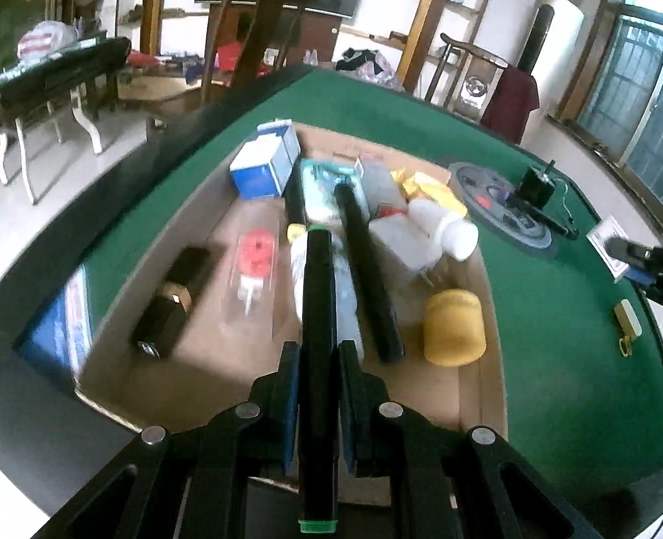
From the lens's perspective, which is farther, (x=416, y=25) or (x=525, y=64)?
(x=416, y=25)

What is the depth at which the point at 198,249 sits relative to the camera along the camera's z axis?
0.171 m

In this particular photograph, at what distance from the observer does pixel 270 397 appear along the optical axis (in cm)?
8.5

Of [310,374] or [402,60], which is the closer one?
[310,374]

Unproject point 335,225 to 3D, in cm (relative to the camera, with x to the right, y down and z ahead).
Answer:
(0.3, -3.2, 22.1)

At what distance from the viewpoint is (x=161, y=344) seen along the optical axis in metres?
0.130

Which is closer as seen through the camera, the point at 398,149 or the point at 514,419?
the point at 514,419

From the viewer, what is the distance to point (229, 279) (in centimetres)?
17.8

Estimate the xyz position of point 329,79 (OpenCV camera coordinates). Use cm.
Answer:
(0.1, -41.8, 58.9)

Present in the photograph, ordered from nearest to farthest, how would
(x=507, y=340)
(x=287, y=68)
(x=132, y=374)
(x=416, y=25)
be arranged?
(x=132, y=374) < (x=507, y=340) < (x=287, y=68) < (x=416, y=25)

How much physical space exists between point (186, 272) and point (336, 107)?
0.411m

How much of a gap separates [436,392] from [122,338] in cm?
17.2

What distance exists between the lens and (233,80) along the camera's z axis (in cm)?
84.6

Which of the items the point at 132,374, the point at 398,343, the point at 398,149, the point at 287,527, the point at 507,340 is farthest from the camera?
the point at 398,149

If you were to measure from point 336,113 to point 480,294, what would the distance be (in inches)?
14.44

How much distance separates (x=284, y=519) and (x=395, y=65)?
2.360 m

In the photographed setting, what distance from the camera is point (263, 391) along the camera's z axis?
88 millimetres

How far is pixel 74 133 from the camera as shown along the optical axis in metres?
1.446

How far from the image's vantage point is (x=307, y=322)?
0.124 metres

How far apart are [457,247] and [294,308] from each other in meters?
0.126

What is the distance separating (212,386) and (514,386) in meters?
0.201

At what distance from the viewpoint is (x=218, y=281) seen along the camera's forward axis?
176mm

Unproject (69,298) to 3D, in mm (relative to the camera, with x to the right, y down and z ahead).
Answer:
(-160, 17, 138)
